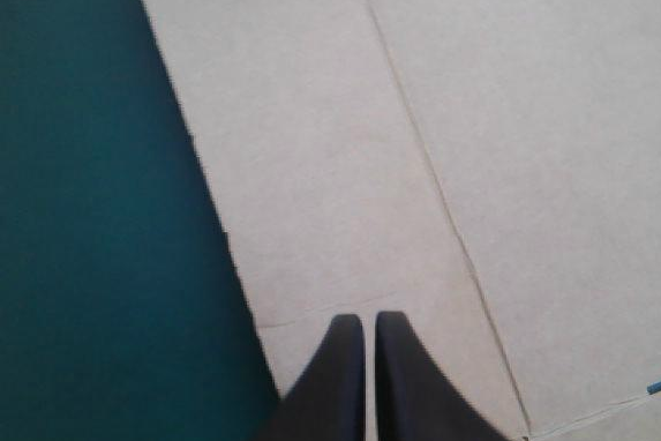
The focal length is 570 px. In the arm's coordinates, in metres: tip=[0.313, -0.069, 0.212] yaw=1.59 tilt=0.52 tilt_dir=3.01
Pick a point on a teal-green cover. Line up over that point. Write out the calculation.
Teal-green cover: pixel (134, 375)
Where the gripper would land: (342, 323)
Error right in the image ~ -0.091 m
Error up in the image ~ -0.019 m
Image right, in the arm's axes = (cos(yaw), sin(yaw)) = (cos(1.59), sin(1.59)) = (-0.019, 1.000)
Image up, in the arm's axes = (-sin(yaw), cos(yaw)) = (-1.000, -0.019)
Move = error right * image right + error up * image up = -0.091 * (-0.019, 1.000) + (-0.019) * (-1.000, -0.019) = (0.021, -0.091) m
New position = tip + move = (0.313, -0.069) + (0.021, -0.091) = (0.334, -0.160) m
Distance to move = sqrt(0.021**2 + (-0.091)**2) = 0.093 m
Lined up to begin with (within 0.02 m)? 0.093 >= 0.02, so no
